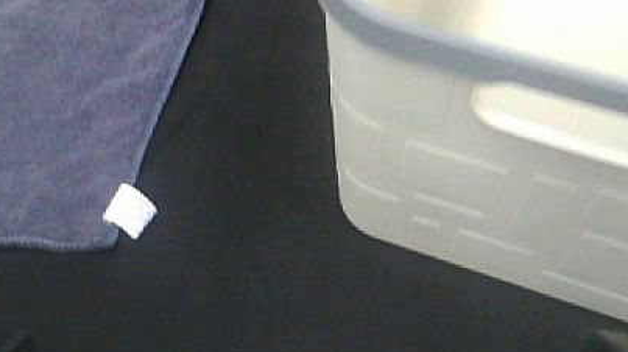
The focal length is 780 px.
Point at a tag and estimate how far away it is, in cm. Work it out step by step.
Location: (130, 211)
Endpoints: (112, 199), (148, 222)
Span in the image = sqrt((148 - 112)**2 + (222 - 199)**2) = 43 px
Actual span ~ 2.6 cm
Distance from the camera = focal length * actual span / span in the image = 780 * 2.6 / 43 = 47.2 cm
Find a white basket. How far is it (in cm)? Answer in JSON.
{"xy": [566, 17], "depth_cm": 54.6}
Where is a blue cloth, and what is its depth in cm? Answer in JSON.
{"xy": [2, 10], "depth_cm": 55.2}
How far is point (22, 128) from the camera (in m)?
0.502
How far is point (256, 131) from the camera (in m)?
0.500
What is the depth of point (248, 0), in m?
0.558
